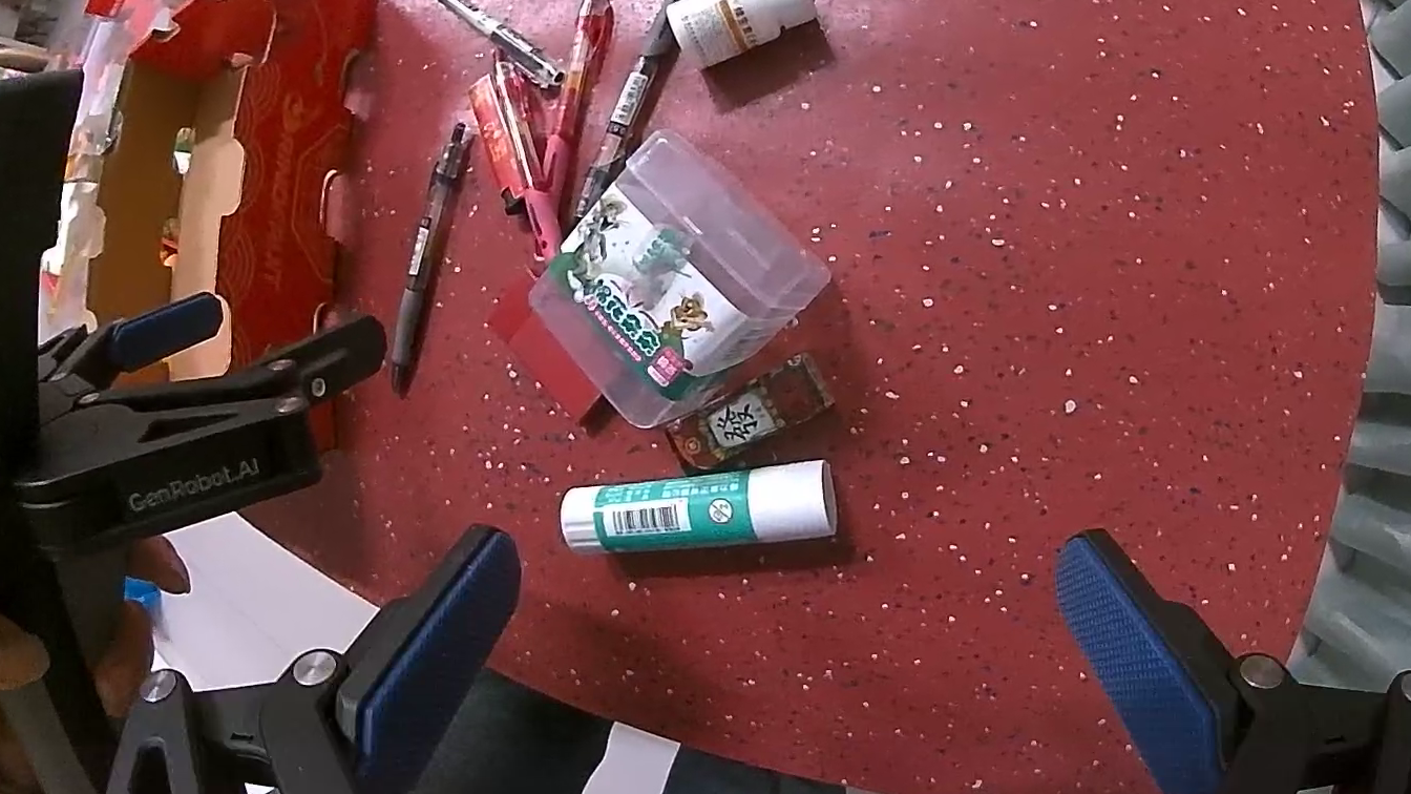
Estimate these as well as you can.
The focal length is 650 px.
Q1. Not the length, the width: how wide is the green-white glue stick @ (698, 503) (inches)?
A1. 1.3 in

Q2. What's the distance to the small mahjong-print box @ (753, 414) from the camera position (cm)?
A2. 29.3 cm

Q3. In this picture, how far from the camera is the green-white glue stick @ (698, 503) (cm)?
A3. 27.5 cm

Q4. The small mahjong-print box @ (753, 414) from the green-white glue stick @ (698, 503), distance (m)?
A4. 0.048 m

